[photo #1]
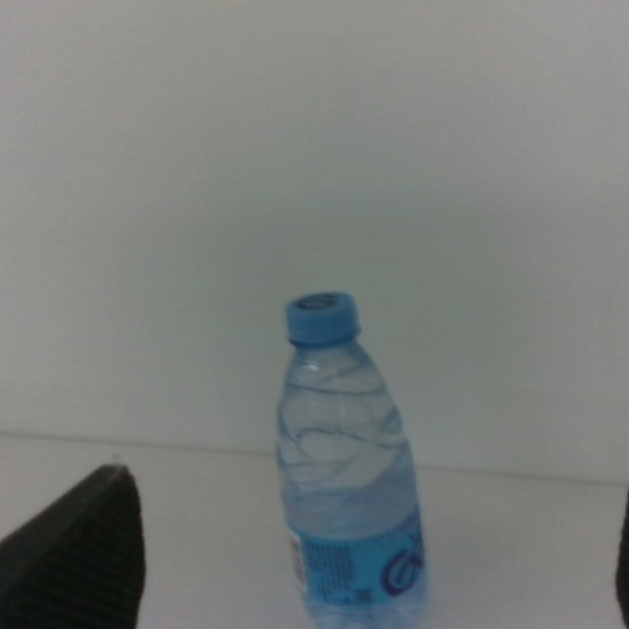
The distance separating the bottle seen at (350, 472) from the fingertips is 0.24 m.
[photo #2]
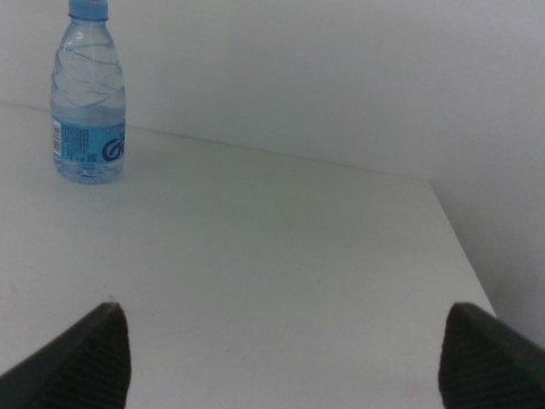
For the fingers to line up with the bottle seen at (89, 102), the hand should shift 0.16 m to the left.
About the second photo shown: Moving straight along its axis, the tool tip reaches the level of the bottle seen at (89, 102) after 0.37 m.
